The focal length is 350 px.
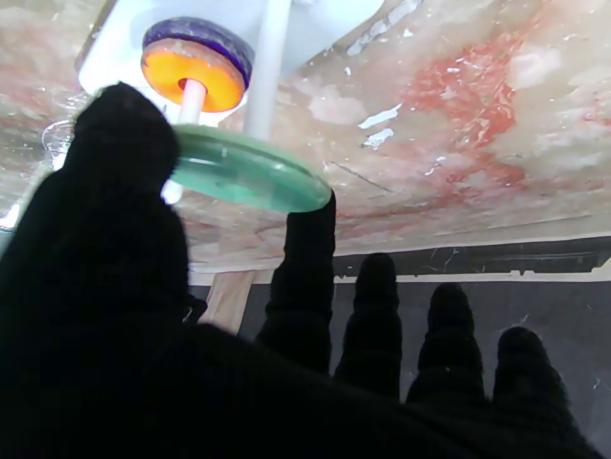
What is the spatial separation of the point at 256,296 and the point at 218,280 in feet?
0.370

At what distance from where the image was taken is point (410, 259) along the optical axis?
0.611 m

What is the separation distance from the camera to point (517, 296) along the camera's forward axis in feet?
1.508

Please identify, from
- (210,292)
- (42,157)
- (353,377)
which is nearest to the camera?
(353,377)

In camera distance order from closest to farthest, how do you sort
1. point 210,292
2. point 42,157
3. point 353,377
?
point 353,377, point 42,157, point 210,292

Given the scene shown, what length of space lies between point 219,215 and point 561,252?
1.567 feet

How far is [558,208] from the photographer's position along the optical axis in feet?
1.329

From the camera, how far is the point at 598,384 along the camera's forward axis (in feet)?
1.190

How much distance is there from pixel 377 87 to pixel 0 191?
1.699ft

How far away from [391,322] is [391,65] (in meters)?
0.159

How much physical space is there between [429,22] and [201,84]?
0.124 meters

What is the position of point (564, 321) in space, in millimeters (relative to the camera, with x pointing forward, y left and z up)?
(408, -333, -119)

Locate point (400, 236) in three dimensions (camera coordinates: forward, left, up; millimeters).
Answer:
(579, -163, -12)

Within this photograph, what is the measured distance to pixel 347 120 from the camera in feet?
0.876

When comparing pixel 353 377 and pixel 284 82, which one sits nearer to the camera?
pixel 353 377

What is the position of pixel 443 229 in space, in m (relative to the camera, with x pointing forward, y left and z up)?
(0.526, -0.219, 0.000)

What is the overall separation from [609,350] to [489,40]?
40.1 centimetres

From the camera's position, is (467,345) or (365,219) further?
(365,219)

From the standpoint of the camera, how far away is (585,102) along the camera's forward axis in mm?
217

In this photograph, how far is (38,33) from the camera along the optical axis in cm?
21.2

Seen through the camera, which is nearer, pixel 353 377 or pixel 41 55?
pixel 353 377

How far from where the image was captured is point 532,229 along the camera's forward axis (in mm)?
474

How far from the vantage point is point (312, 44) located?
0.198 metres
